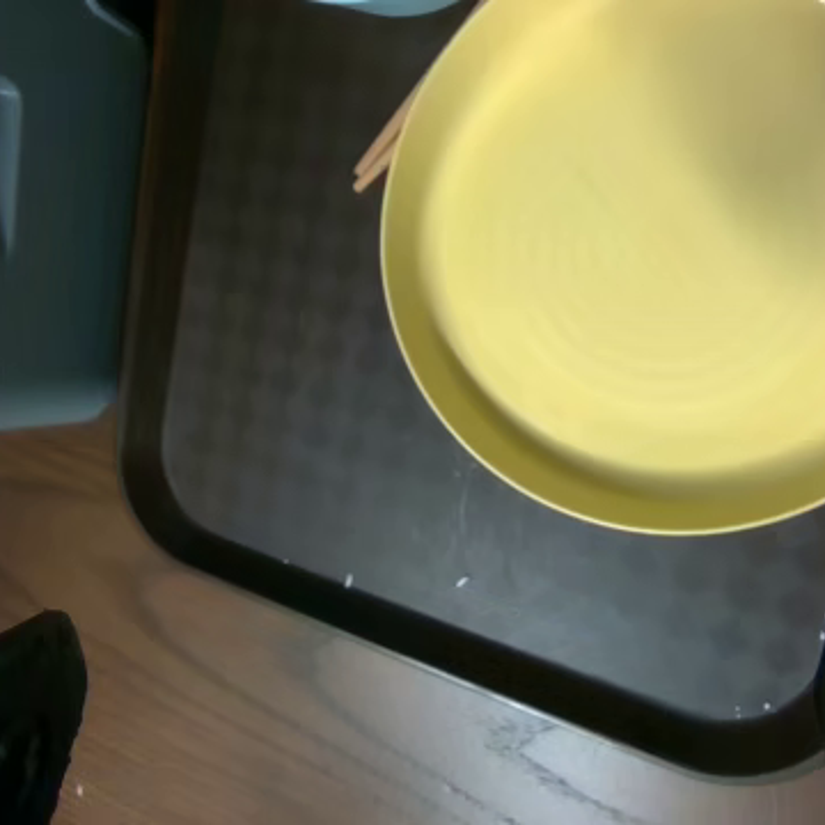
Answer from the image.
[request] Quick one: fingertip distance to the yellow plate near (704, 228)?
A) 298 mm
B) 729 mm
C) 466 mm
D) 190 mm
[reply] D
[request] How far apart sideways are the gripper tips and the black tray near (305, 489), and in what direction?
A) right by 56 mm
B) left by 56 mm
[reply] B
[request] Where along the depth axis is the black tray near (305, 489), counting from the camera?
A) 76 mm
B) 191 mm
C) 121 mm
D) 303 mm
[reply] D
